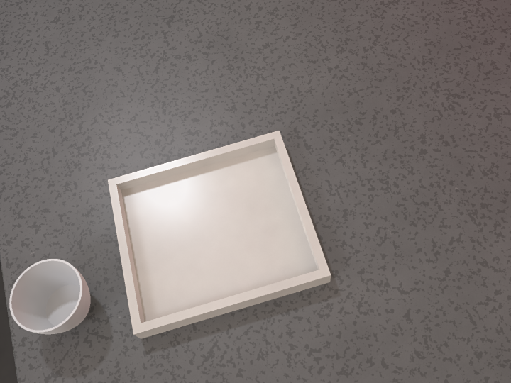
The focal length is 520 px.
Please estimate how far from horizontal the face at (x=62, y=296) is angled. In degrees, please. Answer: 0 deg
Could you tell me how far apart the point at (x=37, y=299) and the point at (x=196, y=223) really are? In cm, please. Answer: 15.3cm
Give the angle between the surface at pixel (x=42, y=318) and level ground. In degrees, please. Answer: 68 deg
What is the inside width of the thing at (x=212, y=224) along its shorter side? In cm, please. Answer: 13.5cm
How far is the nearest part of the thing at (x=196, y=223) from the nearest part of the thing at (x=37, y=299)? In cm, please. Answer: 3.0cm
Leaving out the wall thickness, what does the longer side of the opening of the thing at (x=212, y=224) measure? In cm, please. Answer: 15.5cm
